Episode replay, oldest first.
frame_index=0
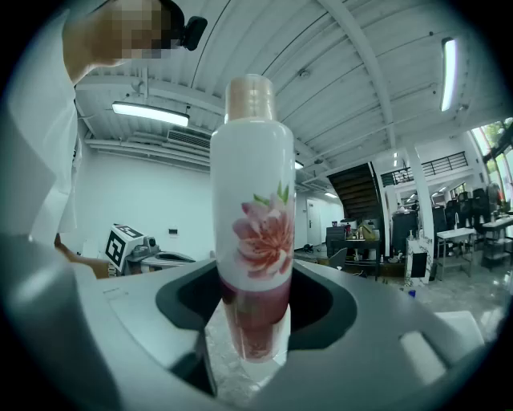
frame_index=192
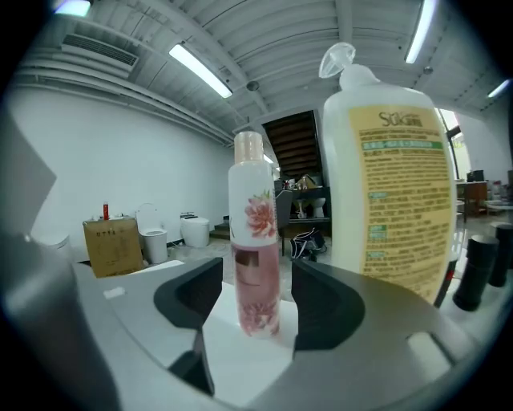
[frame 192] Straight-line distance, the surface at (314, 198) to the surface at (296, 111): 2.10 m.
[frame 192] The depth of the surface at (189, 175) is 2.46 m.
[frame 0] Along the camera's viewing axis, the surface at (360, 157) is 2.50 m out.
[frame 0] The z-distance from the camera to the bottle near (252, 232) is 0.07 m.
